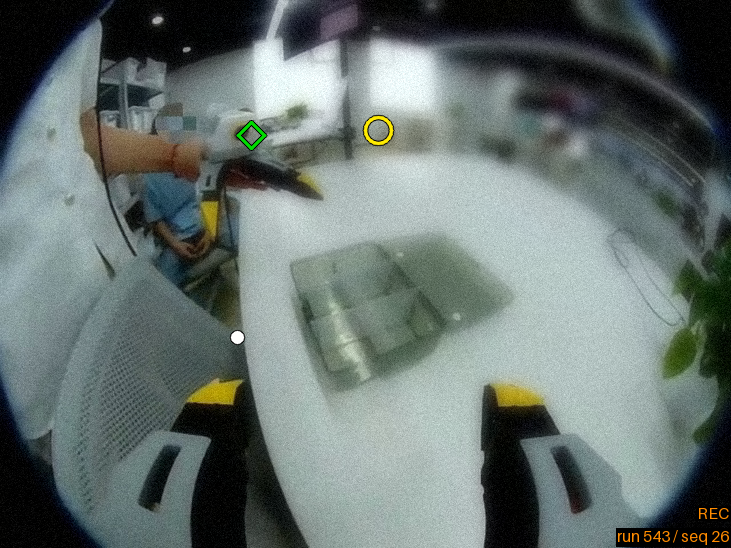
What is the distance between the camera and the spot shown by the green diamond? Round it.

The spot shown by the green diamond appears at a camera distance of 23 centimetres.

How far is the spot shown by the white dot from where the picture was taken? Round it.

Looking through the camera, the spot shown by the white dot is about 25 centimetres away.

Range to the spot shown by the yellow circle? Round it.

The z-distance from the camera to the spot shown by the yellow circle is 431 centimetres.

